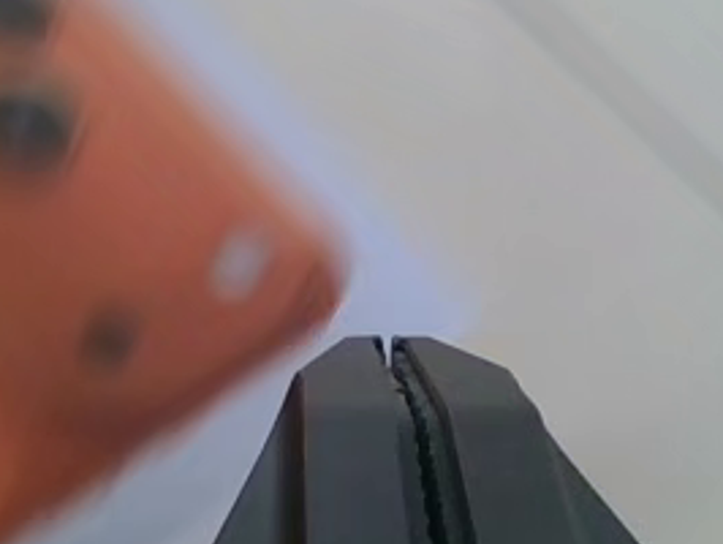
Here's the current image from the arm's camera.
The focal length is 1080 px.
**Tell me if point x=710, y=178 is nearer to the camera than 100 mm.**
No.

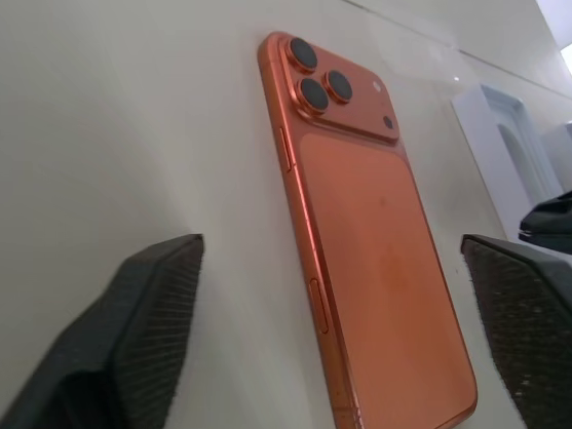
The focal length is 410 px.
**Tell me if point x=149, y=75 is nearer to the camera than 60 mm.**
No.

